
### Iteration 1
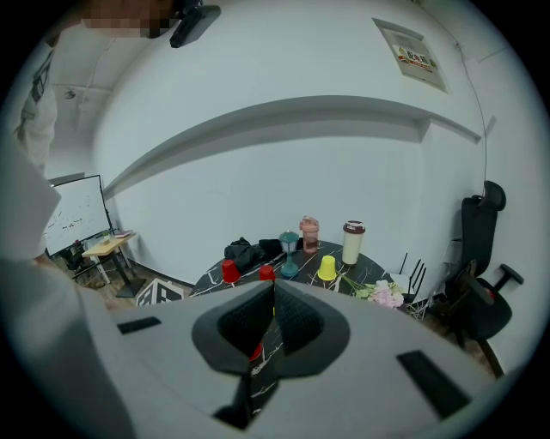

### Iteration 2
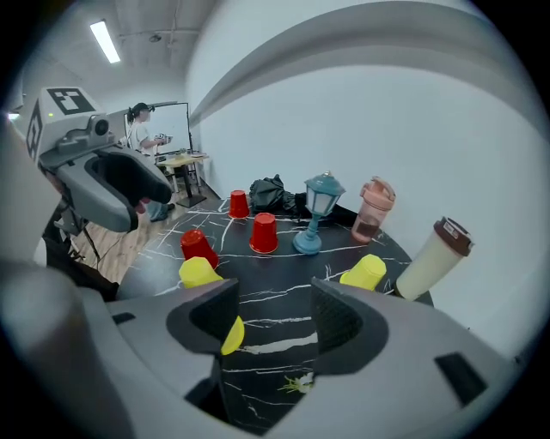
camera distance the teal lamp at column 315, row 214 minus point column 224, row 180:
-136 cm
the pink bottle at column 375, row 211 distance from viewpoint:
30 cm
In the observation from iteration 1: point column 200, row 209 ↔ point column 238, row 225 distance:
35 cm
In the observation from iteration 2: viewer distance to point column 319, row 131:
51 cm
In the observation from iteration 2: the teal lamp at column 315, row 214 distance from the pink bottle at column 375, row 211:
19 cm
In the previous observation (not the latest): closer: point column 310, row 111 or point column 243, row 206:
point column 310, row 111
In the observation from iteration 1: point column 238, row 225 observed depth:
90 cm
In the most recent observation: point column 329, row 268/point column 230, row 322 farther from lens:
point column 329, row 268
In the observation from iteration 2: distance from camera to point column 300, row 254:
31 cm
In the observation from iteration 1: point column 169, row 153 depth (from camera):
86 cm
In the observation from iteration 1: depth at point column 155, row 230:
118 cm
